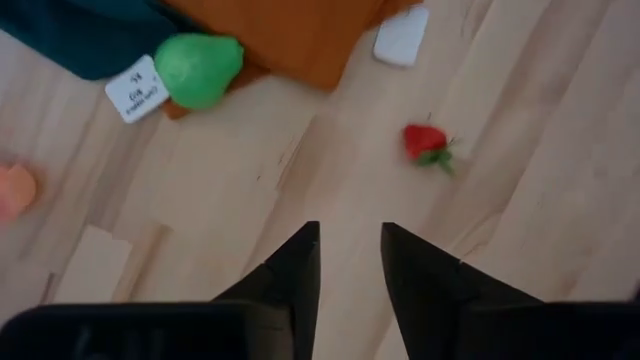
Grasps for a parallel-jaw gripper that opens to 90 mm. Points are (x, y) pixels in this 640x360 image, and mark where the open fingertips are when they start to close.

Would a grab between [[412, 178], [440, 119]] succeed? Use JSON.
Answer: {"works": true}

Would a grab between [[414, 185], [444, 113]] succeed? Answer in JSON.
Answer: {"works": true}

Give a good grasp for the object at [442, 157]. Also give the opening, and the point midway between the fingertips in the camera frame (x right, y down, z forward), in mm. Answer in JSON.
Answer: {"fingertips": [[420, 177], [439, 119]], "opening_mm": 52, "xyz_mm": [91, -29, 274]}

